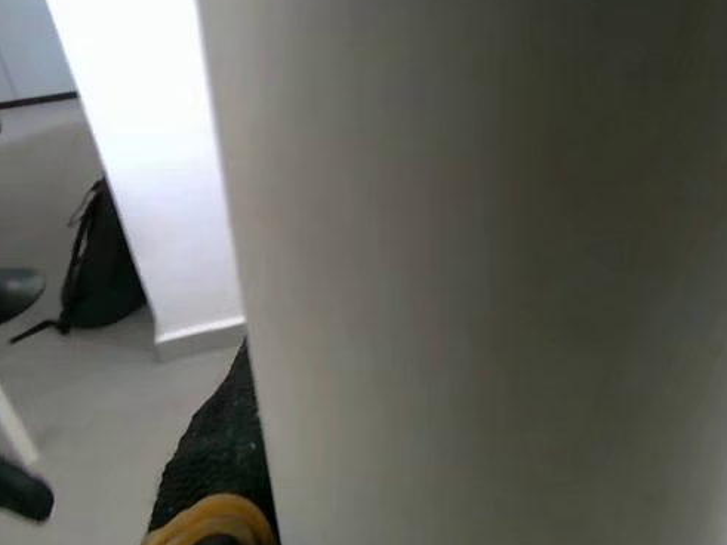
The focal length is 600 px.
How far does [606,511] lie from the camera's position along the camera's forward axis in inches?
2.05

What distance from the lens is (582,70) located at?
0.039 m

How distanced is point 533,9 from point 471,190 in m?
0.013

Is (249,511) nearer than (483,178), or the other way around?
(483,178)

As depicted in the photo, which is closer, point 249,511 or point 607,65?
point 607,65

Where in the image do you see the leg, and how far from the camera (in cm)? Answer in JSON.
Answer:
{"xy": [496, 252], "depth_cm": 4.4}

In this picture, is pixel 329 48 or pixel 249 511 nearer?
pixel 329 48

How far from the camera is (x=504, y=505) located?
0.052 m

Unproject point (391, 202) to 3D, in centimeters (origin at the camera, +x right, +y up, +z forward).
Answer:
(0.2, 0.5, 4.4)

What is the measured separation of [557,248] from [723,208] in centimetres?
1.2

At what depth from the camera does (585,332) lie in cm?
4.5

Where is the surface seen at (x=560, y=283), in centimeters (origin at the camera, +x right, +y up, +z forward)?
(1.4, -0.1, 4.4)

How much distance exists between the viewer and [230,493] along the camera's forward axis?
6.6 centimetres

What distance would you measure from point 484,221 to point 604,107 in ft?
0.036

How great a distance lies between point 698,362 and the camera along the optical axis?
4.6cm

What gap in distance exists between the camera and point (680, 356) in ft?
0.150

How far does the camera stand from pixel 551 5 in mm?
38

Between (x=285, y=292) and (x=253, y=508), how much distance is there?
0.027 m
